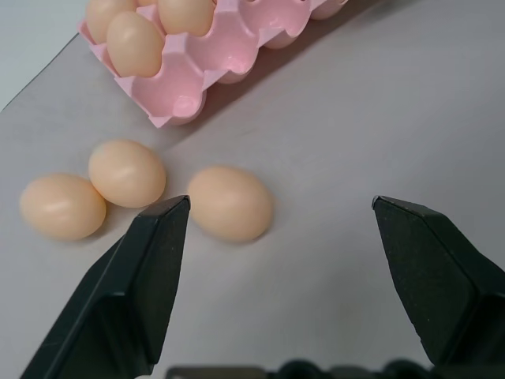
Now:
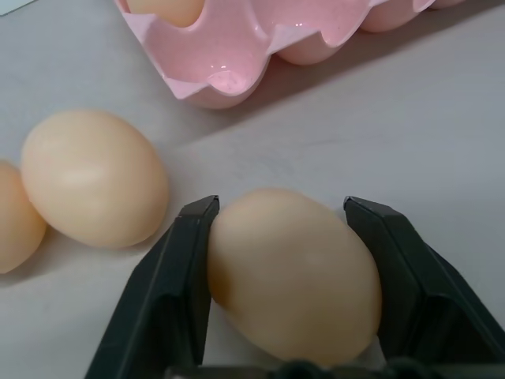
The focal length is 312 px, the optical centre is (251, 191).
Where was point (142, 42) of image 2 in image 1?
[130, 96]
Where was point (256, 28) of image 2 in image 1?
[196, 69]
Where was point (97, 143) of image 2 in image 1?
[124, 158]
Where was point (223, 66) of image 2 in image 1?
[181, 96]
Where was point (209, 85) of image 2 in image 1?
[173, 116]
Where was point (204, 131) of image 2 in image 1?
[178, 137]
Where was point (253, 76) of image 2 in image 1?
[199, 103]
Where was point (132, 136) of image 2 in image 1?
[139, 151]
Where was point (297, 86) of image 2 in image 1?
[230, 97]
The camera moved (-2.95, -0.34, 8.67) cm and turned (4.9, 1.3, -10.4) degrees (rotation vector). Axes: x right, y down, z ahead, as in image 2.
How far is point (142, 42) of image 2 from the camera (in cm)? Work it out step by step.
Same point in image 1: (130, 96)
Lens distortion: small
Without the rotation = (130, 96) rotated by (-4.9, -1.3, 10.4) degrees = (141, 103)
Shift in y = 103 − 42 = 61 px
Pixels from centre = 103 − 191 = -88 px
Depth = (focal length × move down − pixels from centre × move ahead) / shift = (312 × (-0.34) − (-88) × 8.67) / 61 = (-106.08 − (-762.96)) / 61 = 656.88 / 61 = 10.8 cm
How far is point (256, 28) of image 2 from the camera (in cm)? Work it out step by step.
Same point in image 1: (196, 69)
Lens distortion: small
Without the rotation = (196, 69) rotated by (-4.9, -1.3, 10.4) degrees = (210, 90)
Shift in y = 90 − 28 = 62 px
Pixels from centre = 90 − 191 = -101 px
Depth = (focal length × move down − pixels from centre × move ahead) / shift = (312 × (-0.34) − (-101) × 8.67) / 62 = (-106.08 − (-875.67)) / 62 = 769.59 / 62 = 12.4 cm
